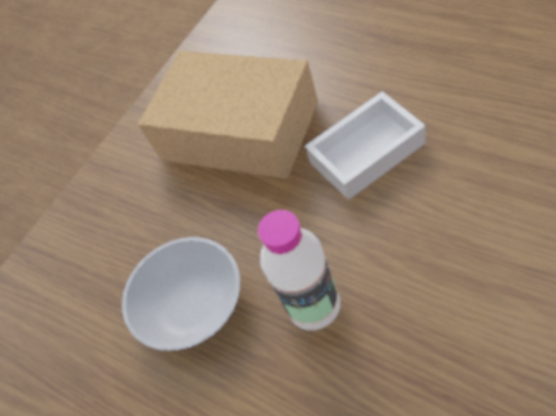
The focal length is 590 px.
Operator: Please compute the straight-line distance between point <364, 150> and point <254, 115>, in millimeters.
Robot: 118 mm
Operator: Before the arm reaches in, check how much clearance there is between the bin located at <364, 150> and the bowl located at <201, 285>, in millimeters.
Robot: 127 mm
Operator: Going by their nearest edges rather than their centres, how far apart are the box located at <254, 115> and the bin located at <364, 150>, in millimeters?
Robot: 18 mm
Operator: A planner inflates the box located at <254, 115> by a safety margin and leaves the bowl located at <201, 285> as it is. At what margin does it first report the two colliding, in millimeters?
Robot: 101 mm
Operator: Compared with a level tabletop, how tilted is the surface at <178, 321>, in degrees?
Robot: 1 deg
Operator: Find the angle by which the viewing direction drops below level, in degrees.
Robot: 53 deg
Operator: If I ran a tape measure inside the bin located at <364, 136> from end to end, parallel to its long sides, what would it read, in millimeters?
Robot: 89 mm
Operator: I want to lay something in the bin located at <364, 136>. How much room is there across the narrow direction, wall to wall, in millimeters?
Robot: 54 mm
